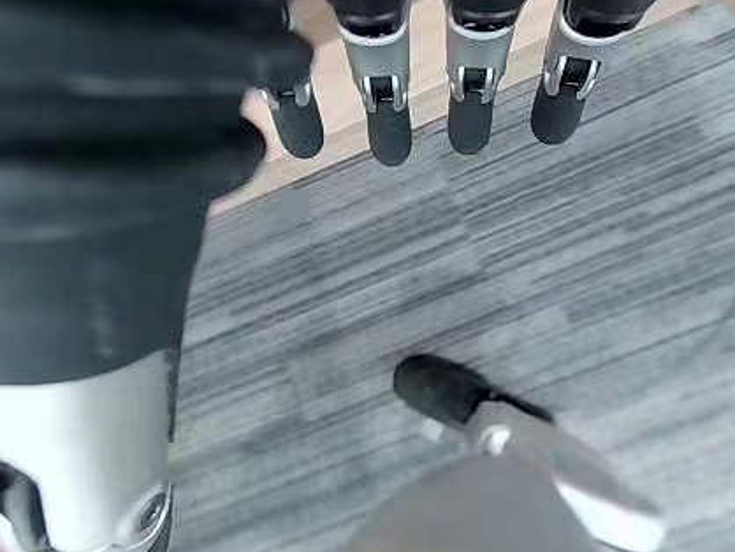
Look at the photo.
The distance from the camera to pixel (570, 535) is 21 cm.
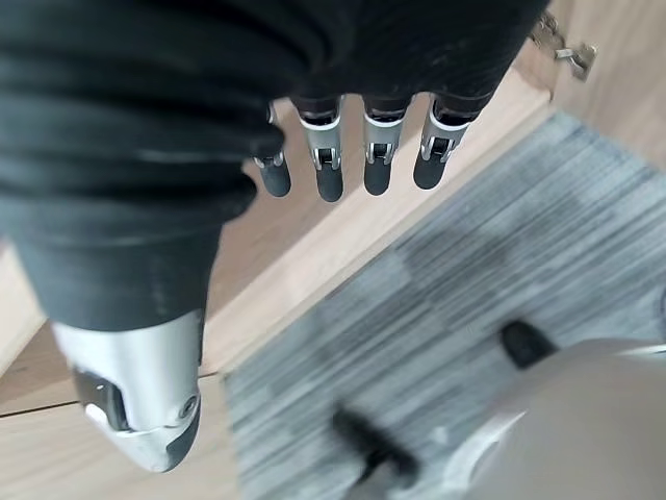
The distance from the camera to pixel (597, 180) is 51 cm.
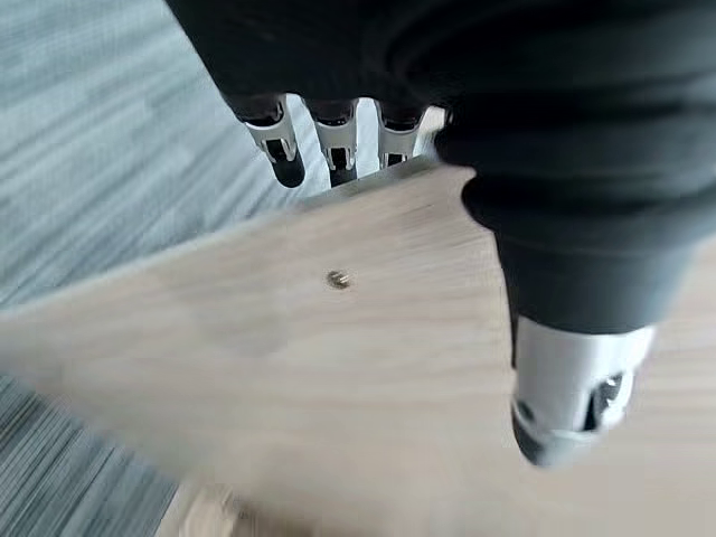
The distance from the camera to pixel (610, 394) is 7 cm.
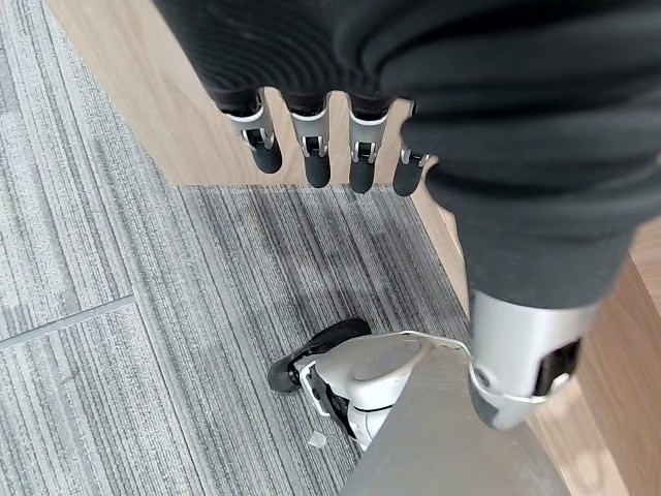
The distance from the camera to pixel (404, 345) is 28 cm.
